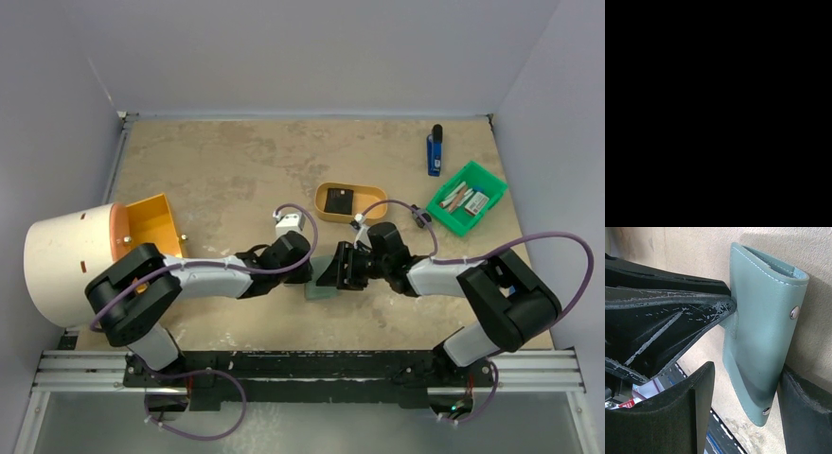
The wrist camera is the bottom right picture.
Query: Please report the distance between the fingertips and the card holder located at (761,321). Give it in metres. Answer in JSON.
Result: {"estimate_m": 0.048}
